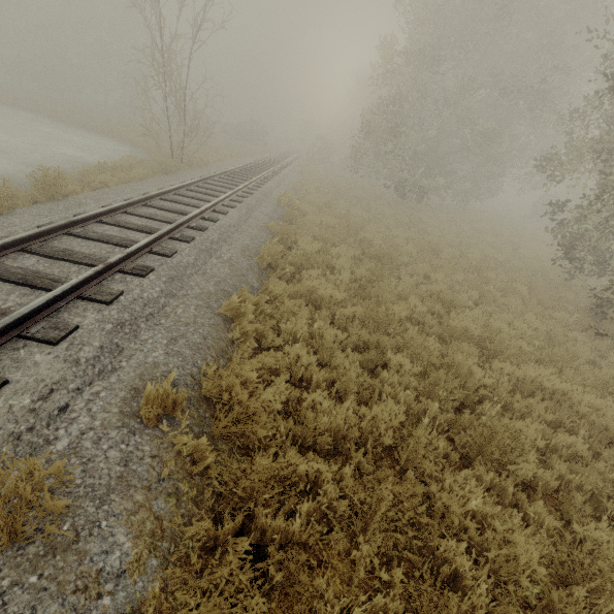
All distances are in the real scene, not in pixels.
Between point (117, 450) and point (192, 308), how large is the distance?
261 centimetres

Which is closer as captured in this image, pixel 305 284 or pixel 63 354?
pixel 63 354

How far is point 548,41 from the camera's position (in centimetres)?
1710

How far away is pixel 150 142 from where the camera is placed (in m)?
22.9

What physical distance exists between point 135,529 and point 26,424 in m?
1.35

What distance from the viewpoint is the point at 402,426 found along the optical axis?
188 inches

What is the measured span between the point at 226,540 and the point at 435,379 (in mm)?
3546

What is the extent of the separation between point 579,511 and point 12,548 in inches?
212

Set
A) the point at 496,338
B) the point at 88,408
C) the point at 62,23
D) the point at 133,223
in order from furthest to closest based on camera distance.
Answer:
the point at 62,23 > the point at 133,223 > the point at 496,338 > the point at 88,408

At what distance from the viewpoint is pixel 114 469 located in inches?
110

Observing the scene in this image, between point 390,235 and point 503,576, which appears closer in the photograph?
point 503,576

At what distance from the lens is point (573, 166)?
1156 centimetres

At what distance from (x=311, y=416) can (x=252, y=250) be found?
207 inches

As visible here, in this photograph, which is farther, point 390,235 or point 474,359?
point 390,235

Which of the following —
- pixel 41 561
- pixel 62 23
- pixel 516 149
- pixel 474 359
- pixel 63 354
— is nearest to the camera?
pixel 41 561

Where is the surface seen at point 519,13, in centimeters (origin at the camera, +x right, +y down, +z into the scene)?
(1053, -1454, 1605)

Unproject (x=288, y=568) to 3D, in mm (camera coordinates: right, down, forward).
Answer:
(-152, 2118, 2739)

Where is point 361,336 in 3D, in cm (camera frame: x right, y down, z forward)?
(97, 52, 586)

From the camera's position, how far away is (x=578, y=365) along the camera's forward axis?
7077 mm

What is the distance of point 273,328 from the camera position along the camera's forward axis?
558 cm

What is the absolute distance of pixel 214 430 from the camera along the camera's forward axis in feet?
12.1

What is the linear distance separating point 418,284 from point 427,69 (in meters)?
15.0
